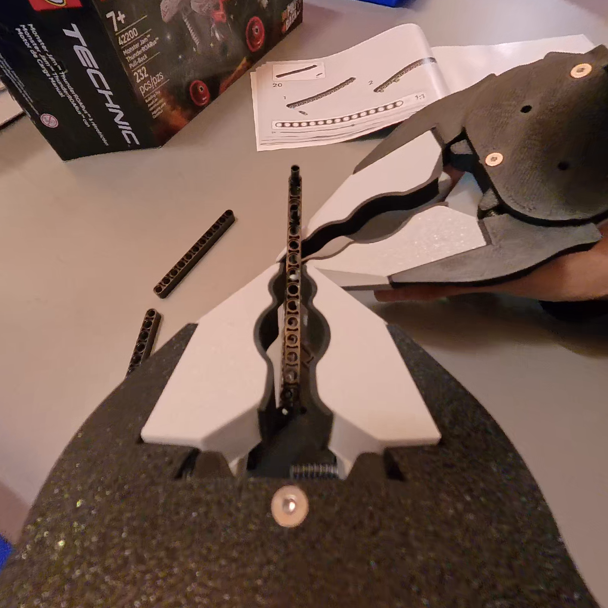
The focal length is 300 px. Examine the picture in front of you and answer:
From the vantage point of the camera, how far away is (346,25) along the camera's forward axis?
366 millimetres

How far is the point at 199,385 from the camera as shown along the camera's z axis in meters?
0.075

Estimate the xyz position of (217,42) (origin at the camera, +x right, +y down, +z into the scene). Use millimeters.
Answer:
(-82, -245, 275)

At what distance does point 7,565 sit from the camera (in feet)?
0.148

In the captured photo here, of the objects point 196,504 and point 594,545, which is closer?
point 196,504

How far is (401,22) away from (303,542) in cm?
51.2

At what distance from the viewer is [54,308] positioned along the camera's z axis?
208mm

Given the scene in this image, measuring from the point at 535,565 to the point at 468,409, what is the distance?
28 millimetres

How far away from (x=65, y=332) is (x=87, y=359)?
28 mm

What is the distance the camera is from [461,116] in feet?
0.458

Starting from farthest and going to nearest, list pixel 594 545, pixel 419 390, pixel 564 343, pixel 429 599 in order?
pixel 564 343 > pixel 594 545 > pixel 419 390 > pixel 429 599

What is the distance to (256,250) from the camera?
0.231 meters

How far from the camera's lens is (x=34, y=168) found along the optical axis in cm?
26.3

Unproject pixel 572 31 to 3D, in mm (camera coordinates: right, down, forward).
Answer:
(313, -320, 362)

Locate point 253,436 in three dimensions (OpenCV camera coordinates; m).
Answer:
(-0.012, 0.031, 0.072)

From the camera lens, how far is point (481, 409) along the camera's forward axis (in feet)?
0.240

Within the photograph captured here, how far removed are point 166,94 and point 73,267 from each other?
0.553 ft

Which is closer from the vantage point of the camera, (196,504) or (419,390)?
(196,504)

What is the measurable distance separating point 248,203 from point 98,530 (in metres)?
0.236

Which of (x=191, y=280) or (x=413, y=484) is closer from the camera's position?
(x=413, y=484)

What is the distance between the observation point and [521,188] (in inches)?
4.69

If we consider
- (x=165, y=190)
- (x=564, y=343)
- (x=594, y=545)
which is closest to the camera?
(x=594, y=545)

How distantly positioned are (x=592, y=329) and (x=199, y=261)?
0.274 m
